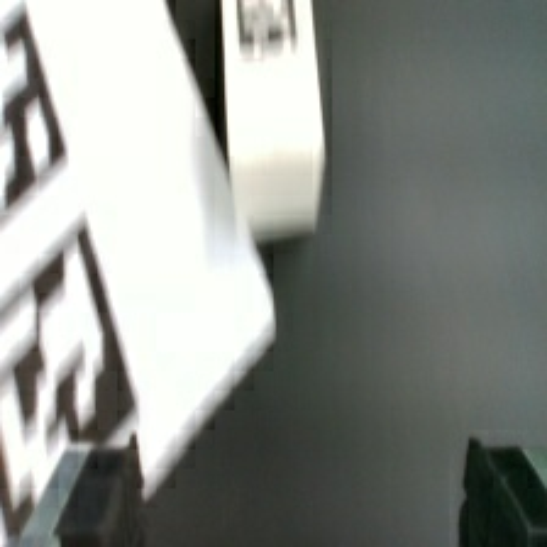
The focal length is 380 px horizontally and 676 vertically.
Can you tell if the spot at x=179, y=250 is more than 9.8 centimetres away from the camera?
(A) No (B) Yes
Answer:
B
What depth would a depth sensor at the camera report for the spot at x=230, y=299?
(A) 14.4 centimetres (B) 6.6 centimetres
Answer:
A
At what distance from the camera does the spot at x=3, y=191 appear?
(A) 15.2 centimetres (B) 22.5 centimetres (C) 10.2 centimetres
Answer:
A
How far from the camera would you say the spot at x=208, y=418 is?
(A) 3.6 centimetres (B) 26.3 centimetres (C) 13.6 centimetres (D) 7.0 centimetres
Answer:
C
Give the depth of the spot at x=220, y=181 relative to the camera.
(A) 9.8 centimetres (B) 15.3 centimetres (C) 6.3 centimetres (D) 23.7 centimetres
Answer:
B
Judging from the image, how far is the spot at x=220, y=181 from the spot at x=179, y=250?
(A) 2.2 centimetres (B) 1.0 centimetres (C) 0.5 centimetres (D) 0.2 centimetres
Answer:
A
